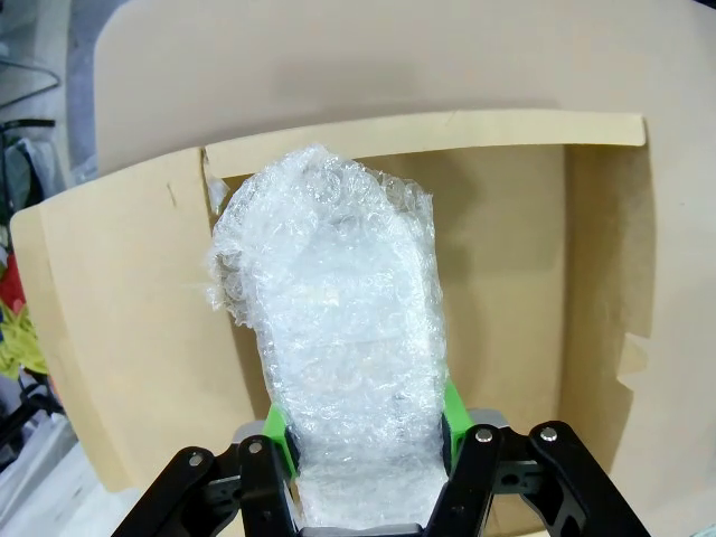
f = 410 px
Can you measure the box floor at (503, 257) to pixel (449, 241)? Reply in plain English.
Somewhere around 0.036 metres.
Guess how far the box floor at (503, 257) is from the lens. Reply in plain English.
About 0.238 metres from the camera.
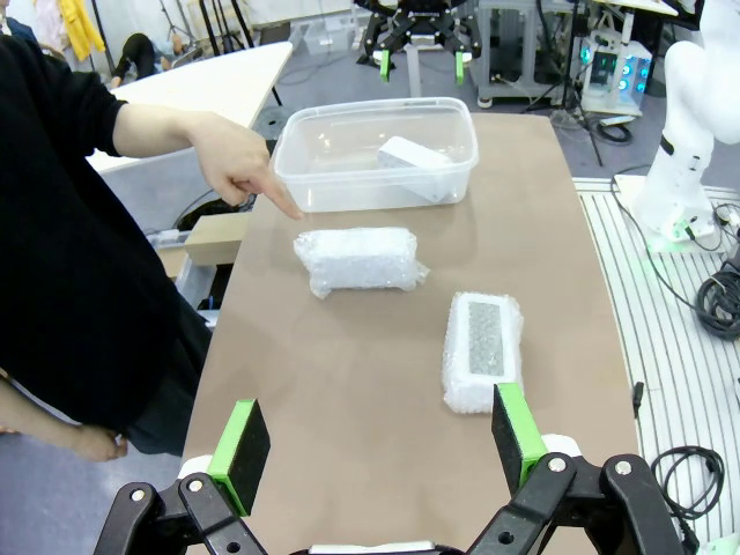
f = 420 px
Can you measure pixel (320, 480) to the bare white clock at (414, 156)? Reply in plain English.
Somewhere around 0.512 metres.
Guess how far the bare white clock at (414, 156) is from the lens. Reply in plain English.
About 0.677 metres from the camera.
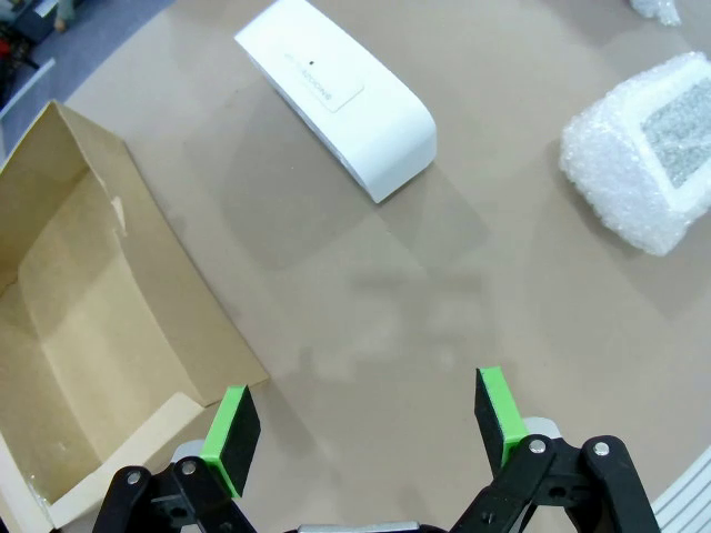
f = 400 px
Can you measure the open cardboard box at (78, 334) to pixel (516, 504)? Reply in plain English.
Somewhere around 0.341 metres.
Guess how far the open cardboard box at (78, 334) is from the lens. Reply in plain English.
About 0.280 metres from the camera.
